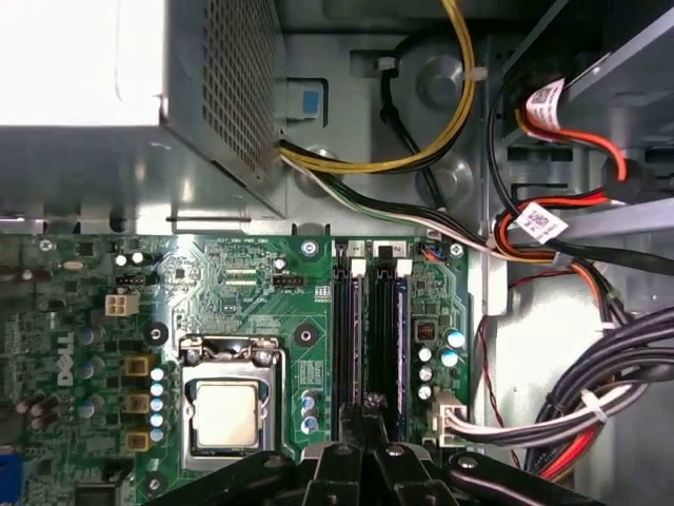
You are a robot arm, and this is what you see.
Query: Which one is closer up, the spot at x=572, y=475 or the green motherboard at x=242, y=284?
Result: spot at x=572, y=475
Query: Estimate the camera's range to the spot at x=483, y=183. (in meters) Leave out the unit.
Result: 0.215
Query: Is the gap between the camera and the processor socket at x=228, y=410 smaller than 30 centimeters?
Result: Yes.
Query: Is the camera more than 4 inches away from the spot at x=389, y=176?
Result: Yes.
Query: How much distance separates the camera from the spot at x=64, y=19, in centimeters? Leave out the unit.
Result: 6.7
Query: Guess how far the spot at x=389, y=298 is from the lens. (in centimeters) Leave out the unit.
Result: 19.7
